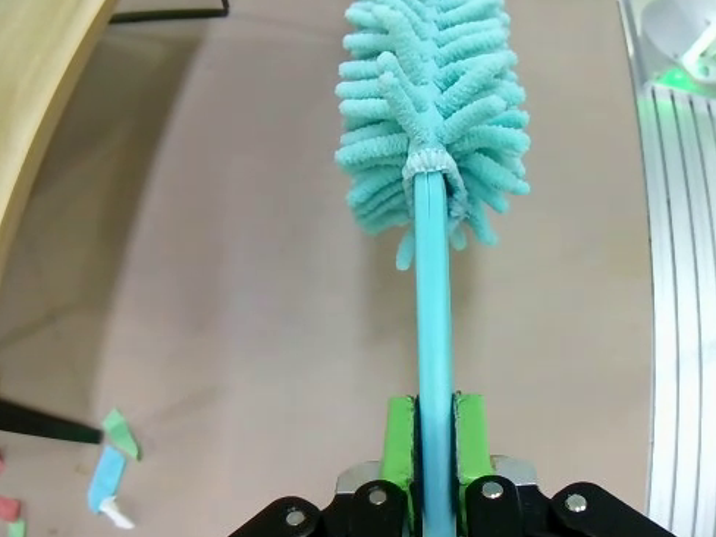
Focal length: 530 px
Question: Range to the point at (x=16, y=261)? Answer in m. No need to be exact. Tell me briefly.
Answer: Somewhere near 0.40 meters.

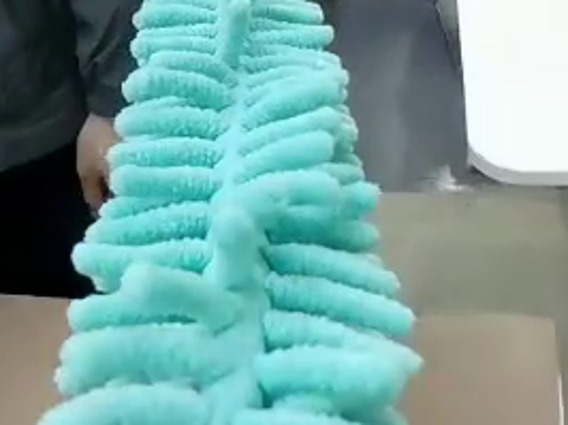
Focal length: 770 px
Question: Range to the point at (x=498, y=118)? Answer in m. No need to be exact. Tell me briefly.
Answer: Somewhere near 0.62 meters.

